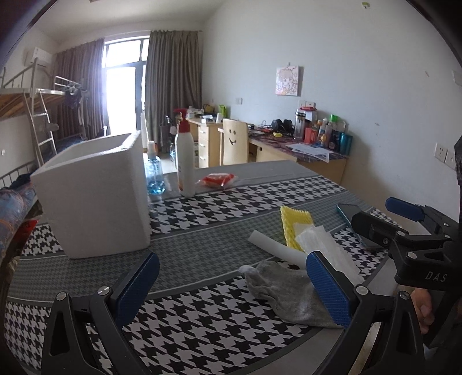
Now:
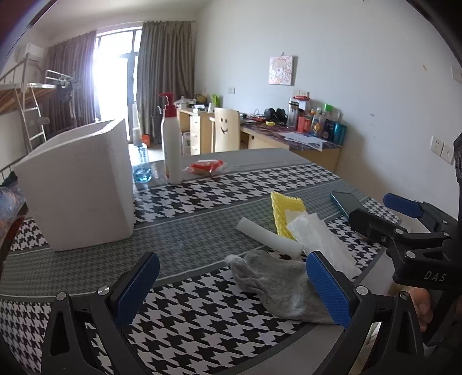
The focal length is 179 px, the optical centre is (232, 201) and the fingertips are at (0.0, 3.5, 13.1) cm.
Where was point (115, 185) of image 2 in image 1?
[135, 199]
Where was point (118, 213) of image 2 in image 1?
[137, 225]
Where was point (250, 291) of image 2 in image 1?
[262, 298]
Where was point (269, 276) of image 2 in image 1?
[279, 284]
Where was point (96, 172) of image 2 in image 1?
[117, 187]
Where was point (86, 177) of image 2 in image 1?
[106, 191]
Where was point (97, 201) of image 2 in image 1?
[116, 214]
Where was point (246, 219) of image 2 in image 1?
[257, 232]
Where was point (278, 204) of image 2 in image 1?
[287, 217]
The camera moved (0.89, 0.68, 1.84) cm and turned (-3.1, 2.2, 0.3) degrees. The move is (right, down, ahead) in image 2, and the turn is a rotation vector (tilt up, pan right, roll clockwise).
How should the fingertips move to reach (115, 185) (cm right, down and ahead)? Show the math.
Same point in image 1: (135, 199)
Lens distortion: too large to triangulate
Estimated depth ≈ 18.1 cm
Right of the camera ≈ -14.1 cm
Down from the camera ≈ -1.9 cm
Offset = (right, down, depth) - fingertips = (-14.1, -1.9, 18.1) - (0.0, 3.5, 13.1) = (-14.1, -5.4, 5.0) cm
Between the fingers? no
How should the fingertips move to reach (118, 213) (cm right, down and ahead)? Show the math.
Same point in image 1: (137, 225)
Lens distortion: too large to triangulate
Estimated depth ≈ 20.0 cm
Right of the camera ≈ -14.9 cm
Down from the camera ≈ 1.6 cm
Offset = (right, down, depth) - fingertips = (-14.9, 1.6, 20.0) - (0.0, 3.5, 13.1) = (-14.9, -1.9, 6.9) cm
Between the fingers? no
